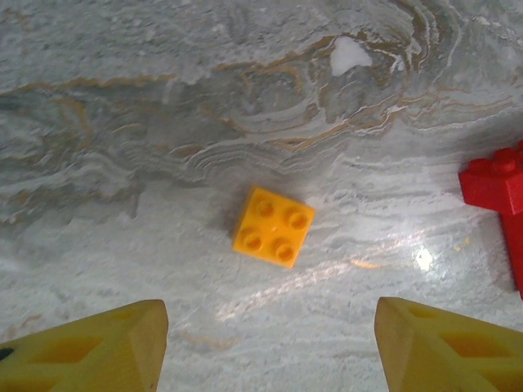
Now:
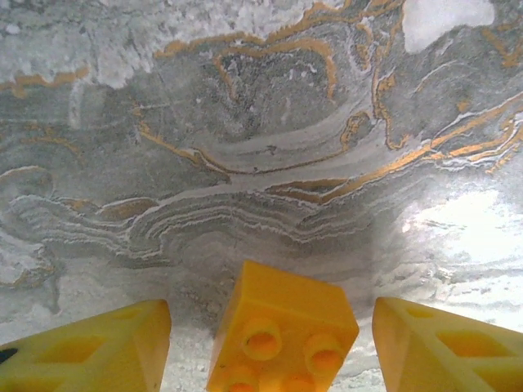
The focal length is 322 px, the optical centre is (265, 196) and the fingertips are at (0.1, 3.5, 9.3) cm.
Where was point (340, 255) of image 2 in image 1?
[304, 182]
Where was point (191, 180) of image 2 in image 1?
[225, 135]
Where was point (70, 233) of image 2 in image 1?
[152, 164]
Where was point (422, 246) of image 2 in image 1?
[348, 178]
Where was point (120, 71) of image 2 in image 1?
[193, 76]
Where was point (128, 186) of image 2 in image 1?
[189, 137]
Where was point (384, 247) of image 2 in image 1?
[328, 178]
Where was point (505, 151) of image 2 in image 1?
[385, 126]
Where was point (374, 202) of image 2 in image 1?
[321, 151]
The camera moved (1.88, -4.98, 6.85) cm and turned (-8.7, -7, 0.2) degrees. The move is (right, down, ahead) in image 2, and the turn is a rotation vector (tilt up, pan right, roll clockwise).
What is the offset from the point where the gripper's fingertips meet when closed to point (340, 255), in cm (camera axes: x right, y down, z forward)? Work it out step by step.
Match in image 1: (304, 182)
Lens distortion: small
Corrected for the turn = (304, 182) rotated by (8.7, 7, -0.2) degrees = (346, 131)
Shift in y = 131 - 255 = -124 px
Pixels from centre = 131 - 196 = -65 px
Depth = (focal length × move down - pixels from centre × move ahead) / shift = (322 × (-4.98) - (-65) × 6.85) / (-124) = (-1603.56 - (-445.25)) / (-124) = -1158.31 / (-124) = 9.3 cm
Right of the camera = (x - centre x) × depth / focal length = (340 - 265) × 9.3 / 322 = 2.2 cm
Down from the camera = (y - centre y) × depth / focal length = (255 - 196) × 9.3 / 322 = 1.7 cm
From the fingertips = (right, down, depth) - fingertips = (2.2, 1.7, 9.3) - (0.1, 3.5, 9.3) = (2.1, -1.8, 0.0) cm
Between the fingers? maybe
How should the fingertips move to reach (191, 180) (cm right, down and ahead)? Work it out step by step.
Match in image 1: (225, 135)
Lens distortion: small
Corrected for the turn = (225, 135) rotated by (8.7, 7, -0.2) degrees = (263, 83)
Shift in y = 83 - 180 = -97 px
Pixels from centre = 83 - 196 = -113 px
Depth = (focal length × move down - pixels from centre × move ahead) / shift = (322 × (-4.98) - (-113) × 6.85) / (-97) = (-1603.56 - (-774.05)) / (-97) = -829.51 / (-97) = 8.6 cm
Right of the camera = (x - centre x) × depth / focal length = (191 - 265) × 8.6 / 322 = -2.0 cm
Down from the camera = (y - centre y) × depth / focal length = (180 - 196) × 8.6 / 322 = -0.4 cm
From the fingertips = (right, down, depth) - fingertips = (-2.0, -0.4, 8.6) - (0.1, 3.5, 9.3) = (-2.1, -3.9, -0.7) cm
Between the fingers? no
